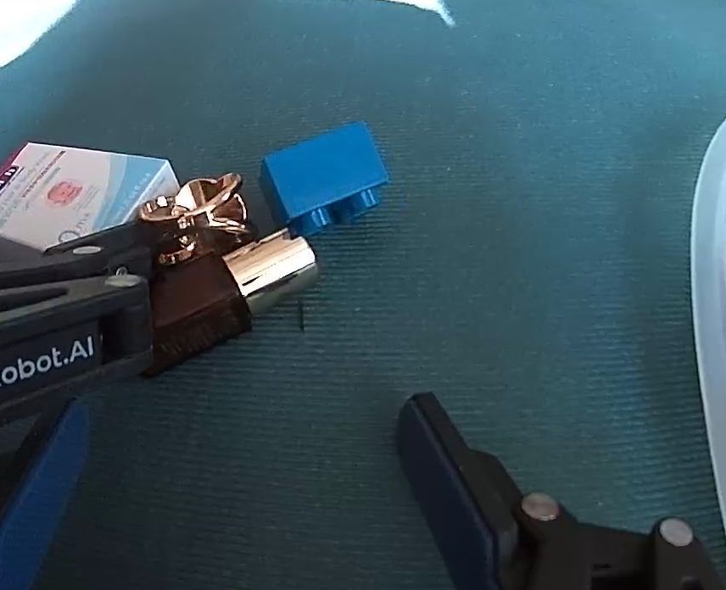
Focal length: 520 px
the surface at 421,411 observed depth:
10.7 cm
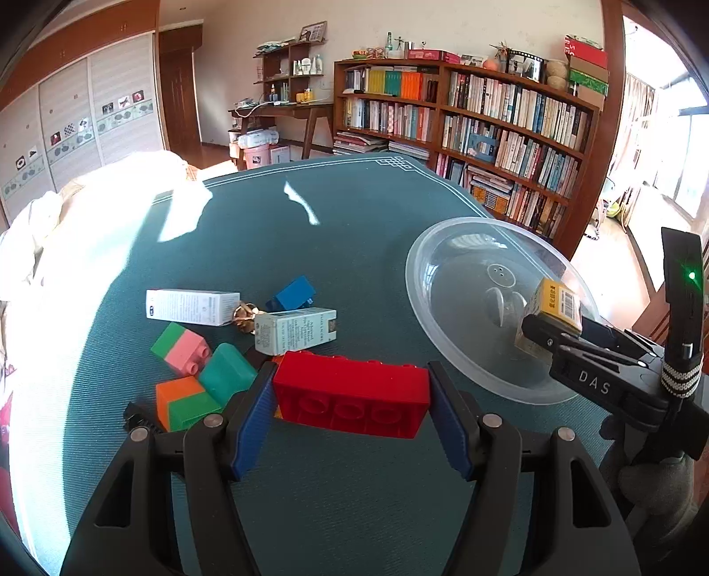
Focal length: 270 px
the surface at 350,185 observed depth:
42.8 cm
